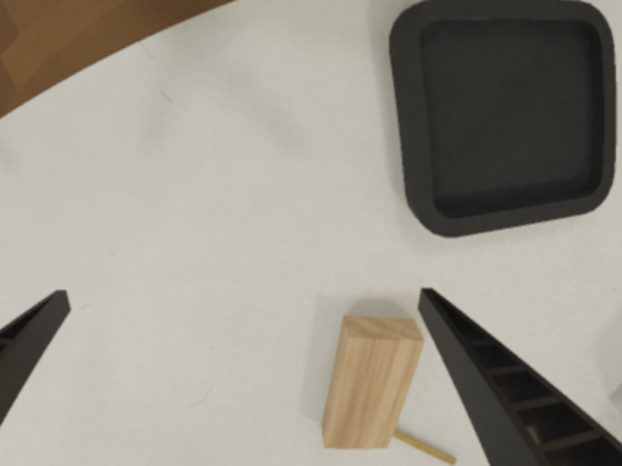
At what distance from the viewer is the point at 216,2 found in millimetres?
129

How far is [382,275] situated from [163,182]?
91 mm

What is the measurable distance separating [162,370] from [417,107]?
152 mm

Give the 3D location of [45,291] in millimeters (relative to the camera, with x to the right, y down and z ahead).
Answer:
(-115, 26, 162)

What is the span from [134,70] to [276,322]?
11.2 cm

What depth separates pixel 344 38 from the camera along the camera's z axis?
13.6 centimetres

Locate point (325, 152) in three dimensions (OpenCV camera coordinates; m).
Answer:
(0.005, -0.028, 0.150)

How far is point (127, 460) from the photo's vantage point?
0.669ft

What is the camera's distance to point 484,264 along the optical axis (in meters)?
0.171

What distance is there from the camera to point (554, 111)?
146mm

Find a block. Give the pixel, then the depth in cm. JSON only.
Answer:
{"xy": [370, 380], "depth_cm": 16.9}

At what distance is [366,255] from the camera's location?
0.166 metres

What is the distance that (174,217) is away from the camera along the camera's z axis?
0.507 ft

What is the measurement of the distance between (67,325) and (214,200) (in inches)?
3.64

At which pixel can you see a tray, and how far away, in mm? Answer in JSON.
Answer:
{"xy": [504, 111], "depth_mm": 145}

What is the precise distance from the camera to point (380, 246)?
0.165 metres
